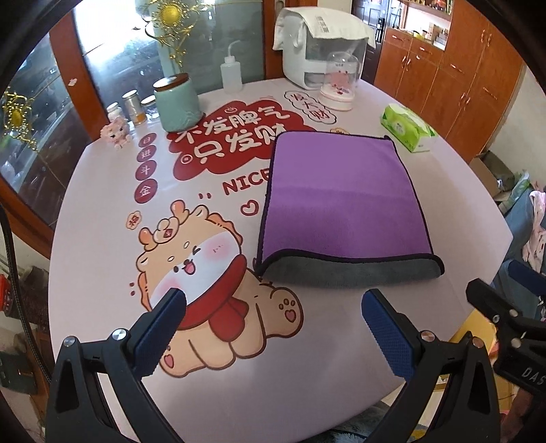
Where along the depth axis is the spot at pixel column 364, row 260, counting from the camera?
(A) 27.9 cm
(B) 17.1 cm
(C) 74.5 cm
(D) 45.6 cm
A
For the spot at pixel column 416, row 286 and the spot at pixel column 162, row 167, which is farther from the camera?
(A) the spot at pixel column 162, row 167
(B) the spot at pixel column 416, row 286
A
Quick check: how far is the spot at pixel column 202, row 179 from the spot at pixel column 162, row 167?
(A) 11.7 cm
(B) 22.3 cm
(C) 42.5 cm
(D) 81.2 cm
A
